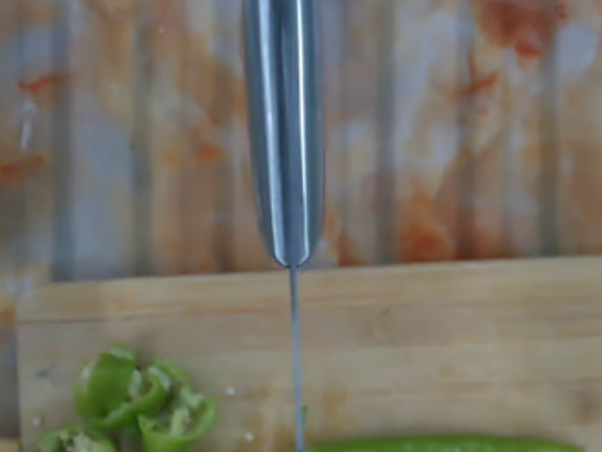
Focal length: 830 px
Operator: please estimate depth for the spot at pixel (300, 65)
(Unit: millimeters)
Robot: 159 millimeters
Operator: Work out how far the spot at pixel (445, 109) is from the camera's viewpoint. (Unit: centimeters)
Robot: 41.4 centimeters
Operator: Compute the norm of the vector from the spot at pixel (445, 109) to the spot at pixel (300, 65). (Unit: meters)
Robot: 0.266 meters
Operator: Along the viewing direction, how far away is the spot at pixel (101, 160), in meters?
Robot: 0.415 meters
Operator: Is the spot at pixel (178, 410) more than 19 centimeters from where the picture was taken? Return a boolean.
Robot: True
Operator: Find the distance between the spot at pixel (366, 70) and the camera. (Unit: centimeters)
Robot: 41.5 centimeters
